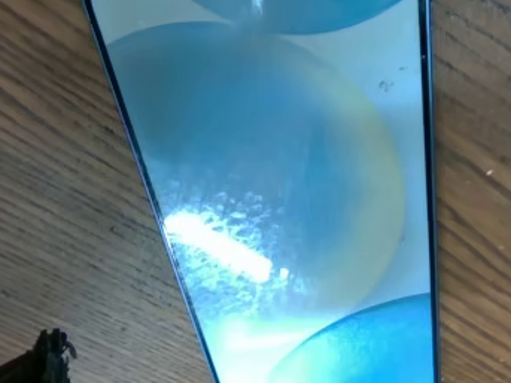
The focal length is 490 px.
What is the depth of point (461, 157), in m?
0.13
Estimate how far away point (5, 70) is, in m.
0.12
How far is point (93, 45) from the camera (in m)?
0.12
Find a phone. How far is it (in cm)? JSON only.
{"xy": [261, 29], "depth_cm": 10.9}
